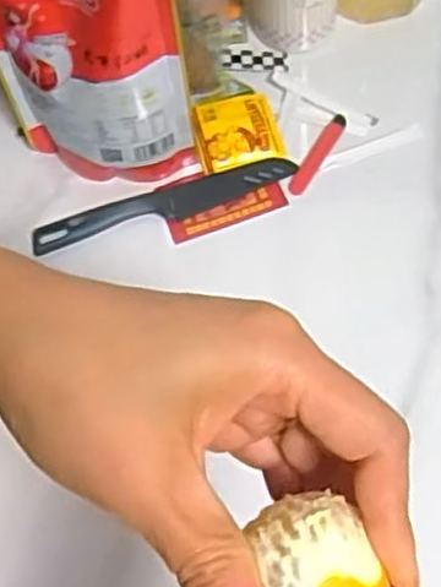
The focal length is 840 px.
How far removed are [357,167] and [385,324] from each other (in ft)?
0.427

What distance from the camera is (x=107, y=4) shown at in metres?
0.479

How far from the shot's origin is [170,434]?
22.6 cm

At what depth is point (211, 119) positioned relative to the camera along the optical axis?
25.65 inches

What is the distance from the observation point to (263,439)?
272 millimetres

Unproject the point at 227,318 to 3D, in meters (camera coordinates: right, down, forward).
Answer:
(0.002, 0.006, 0.230)

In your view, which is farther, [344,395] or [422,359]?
[422,359]

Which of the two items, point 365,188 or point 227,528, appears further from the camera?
point 365,188

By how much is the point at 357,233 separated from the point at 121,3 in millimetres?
239

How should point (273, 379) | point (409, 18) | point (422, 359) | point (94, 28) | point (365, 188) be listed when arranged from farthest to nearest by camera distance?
point (409, 18) > point (365, 188) > point (422, 359) > point (94, 28) > point (273, 379)

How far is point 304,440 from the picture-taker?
10.47 inches

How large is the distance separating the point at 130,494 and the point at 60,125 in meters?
0.405

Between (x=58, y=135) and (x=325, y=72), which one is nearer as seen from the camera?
(x=58, y=135)

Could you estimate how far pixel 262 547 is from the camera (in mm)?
227

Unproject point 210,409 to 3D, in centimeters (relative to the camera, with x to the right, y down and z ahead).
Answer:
(-0.2, 3.0, 22.8)

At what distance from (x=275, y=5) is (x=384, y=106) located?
11.9cm

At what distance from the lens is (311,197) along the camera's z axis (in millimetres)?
621

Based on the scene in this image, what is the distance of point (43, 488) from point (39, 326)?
0.319m

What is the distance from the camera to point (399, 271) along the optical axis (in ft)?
1.936

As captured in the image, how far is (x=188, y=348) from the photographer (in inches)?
8.91

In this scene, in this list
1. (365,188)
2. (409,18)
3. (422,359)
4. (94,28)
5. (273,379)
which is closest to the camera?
(273,379)

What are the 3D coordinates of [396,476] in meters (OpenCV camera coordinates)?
(0.046, 0.047, 0.226)

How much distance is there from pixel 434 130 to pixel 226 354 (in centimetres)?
47.0
